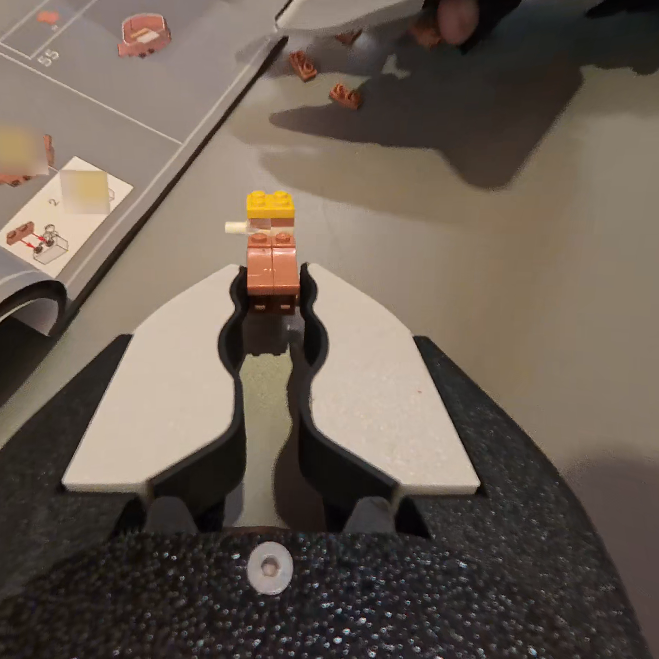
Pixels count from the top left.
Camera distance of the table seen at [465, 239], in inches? Roughly 7.2 in from the viewpoint.
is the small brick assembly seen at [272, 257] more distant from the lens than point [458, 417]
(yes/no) Yes
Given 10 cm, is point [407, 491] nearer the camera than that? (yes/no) Yes
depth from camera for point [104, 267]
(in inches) 5.9 in from the camera.
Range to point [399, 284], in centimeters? 17.2 cm.
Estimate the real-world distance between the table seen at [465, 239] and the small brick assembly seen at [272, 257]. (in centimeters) About 10.1 cm, straight-line.
